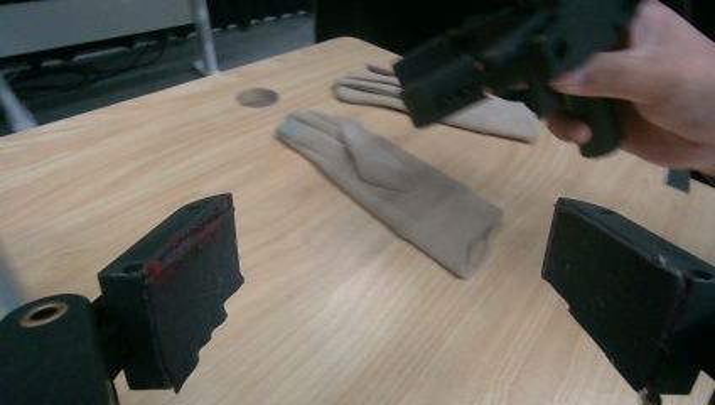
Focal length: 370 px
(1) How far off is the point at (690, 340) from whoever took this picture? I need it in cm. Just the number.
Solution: 6.3
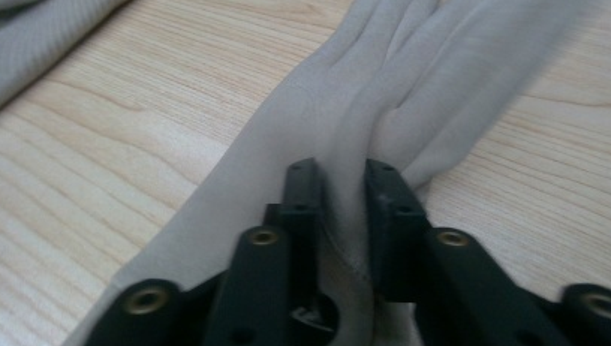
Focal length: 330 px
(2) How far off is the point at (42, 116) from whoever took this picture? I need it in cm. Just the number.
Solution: 13.5
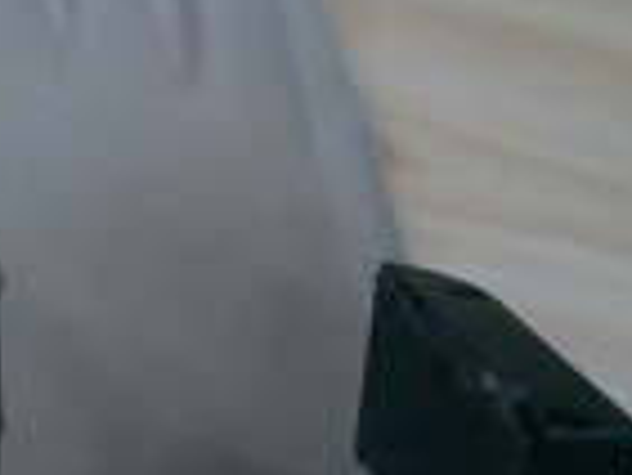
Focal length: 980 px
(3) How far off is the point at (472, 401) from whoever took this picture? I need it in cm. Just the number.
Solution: 8.2
